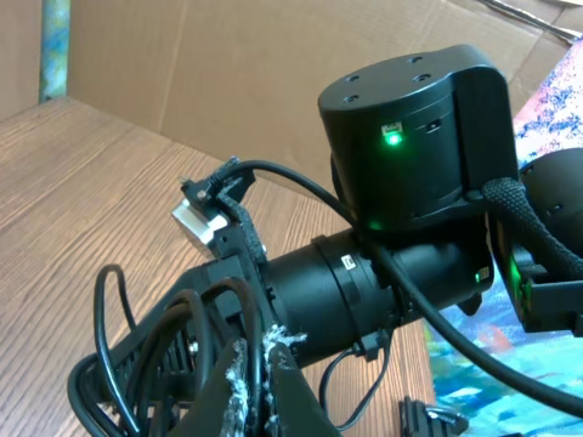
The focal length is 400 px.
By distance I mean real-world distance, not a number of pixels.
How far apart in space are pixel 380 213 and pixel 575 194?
82mm

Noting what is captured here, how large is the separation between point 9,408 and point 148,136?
0.56 meters

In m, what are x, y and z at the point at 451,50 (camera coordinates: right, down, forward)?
(0.065, -0.069, 0.165)

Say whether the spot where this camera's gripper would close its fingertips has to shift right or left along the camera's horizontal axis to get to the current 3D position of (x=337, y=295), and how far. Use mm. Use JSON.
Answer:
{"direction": "right", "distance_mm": 28}

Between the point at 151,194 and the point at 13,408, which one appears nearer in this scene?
the point at 13,408

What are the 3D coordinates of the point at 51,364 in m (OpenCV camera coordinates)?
(-0.251, 0.153, 0.393)

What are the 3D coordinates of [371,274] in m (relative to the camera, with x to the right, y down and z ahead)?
(0.036, 0.026, 0.182)

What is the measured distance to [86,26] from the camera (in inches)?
27.90

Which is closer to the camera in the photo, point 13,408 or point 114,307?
point 13,408

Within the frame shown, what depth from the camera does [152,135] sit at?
801 millimetres

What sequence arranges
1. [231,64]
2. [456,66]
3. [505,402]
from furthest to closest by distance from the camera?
[505,402], [231,64], [456,66]

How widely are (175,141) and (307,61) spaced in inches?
12.58

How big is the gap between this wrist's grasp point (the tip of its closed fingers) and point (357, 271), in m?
0.10

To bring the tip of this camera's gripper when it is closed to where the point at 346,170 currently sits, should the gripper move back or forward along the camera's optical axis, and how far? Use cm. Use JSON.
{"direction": "forward", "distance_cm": 7.5}

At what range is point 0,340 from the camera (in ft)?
1.28

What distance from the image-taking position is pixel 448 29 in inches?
25.23

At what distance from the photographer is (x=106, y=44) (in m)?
0.72

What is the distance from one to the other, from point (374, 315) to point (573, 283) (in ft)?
0.25

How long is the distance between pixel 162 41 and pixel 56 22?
197mm

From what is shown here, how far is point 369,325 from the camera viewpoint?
0.18 metres

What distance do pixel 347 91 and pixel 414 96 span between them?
32 mm

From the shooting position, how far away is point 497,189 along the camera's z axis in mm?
165

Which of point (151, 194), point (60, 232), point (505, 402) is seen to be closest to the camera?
point (60, 232)

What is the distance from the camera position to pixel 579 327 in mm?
163

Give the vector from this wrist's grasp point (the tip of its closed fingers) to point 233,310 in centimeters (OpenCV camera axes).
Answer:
(-1.7, 0.4, 6.8)

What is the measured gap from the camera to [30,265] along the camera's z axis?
1.536 ft

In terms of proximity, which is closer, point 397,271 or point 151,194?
point 397,271
